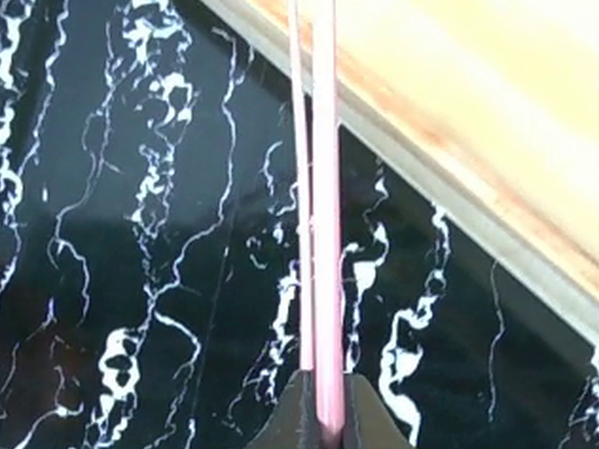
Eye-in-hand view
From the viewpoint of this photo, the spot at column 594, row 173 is 467 mm away.
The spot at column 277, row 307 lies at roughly 456 mm from the camera.
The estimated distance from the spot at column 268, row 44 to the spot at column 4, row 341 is 260 mm.
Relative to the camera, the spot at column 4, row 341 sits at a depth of 466 mm.
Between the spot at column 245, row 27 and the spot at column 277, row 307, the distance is 206 mm.
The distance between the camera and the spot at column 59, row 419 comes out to 440 mm.
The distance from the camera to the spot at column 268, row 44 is 522 mm.
